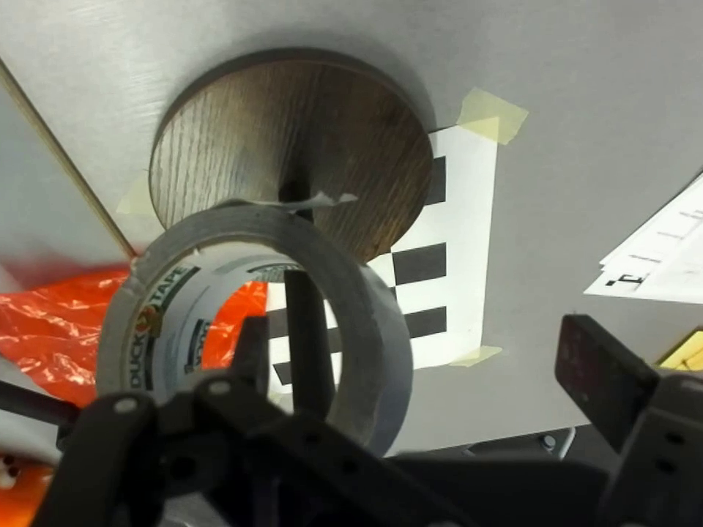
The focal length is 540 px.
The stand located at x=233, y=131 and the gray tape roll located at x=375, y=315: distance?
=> roughly 168 mm
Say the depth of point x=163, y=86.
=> roughly 276 mm
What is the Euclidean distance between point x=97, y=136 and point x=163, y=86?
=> roughly 51 mm
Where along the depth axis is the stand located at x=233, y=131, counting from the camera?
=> roughly 286 mm
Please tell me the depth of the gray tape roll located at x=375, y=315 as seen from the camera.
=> roughly 160 mm
